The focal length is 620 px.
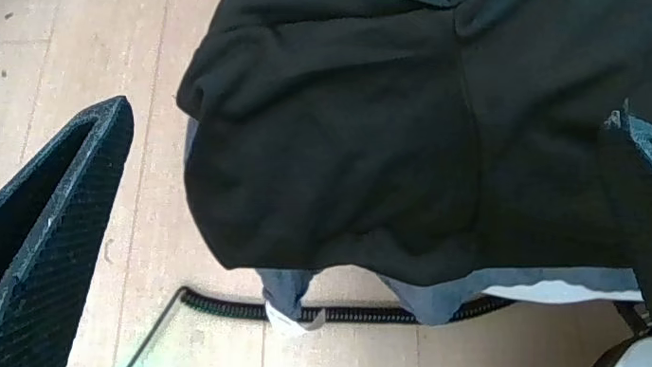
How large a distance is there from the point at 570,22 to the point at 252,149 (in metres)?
0.170

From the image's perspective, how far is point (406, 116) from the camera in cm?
30.5

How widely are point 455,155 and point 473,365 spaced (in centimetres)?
60.0

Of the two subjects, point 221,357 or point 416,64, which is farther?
point 221,357

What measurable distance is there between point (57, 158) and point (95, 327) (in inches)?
35.10

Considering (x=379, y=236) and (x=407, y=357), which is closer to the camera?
(x=379, y=236)

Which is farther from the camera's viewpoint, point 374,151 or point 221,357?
point 221,357

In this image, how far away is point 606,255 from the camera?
381 millimetres

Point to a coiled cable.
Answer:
(241,307)

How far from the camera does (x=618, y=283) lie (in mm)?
410

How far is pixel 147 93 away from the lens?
1022 mm

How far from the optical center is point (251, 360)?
887 mm

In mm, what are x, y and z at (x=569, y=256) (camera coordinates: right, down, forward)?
(149, 45, 384)

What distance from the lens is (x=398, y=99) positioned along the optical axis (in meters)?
0.299

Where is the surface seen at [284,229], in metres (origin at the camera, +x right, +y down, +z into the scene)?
(-0.025, 0.027, 0.369)

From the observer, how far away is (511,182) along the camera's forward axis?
13.18 inches

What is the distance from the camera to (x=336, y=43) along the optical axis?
0.991ft

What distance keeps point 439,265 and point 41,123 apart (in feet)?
2.777
